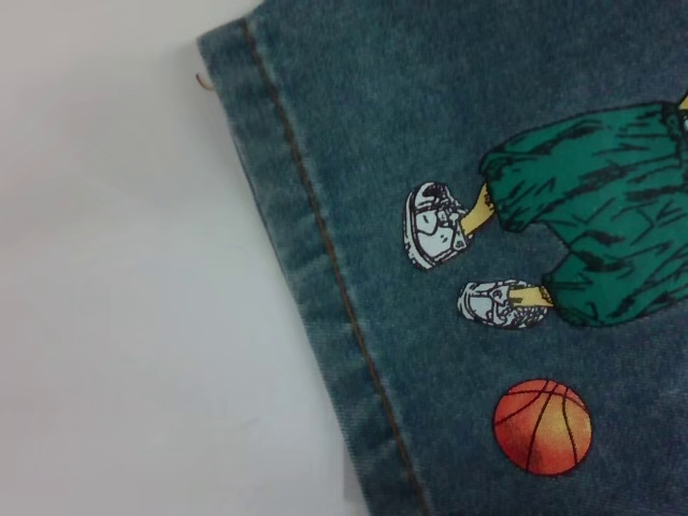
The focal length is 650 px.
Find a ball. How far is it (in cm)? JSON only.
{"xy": [543, 427], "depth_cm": 19.2}
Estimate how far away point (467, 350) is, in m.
0.195
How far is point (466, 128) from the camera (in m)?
0.193
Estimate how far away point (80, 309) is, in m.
0.216
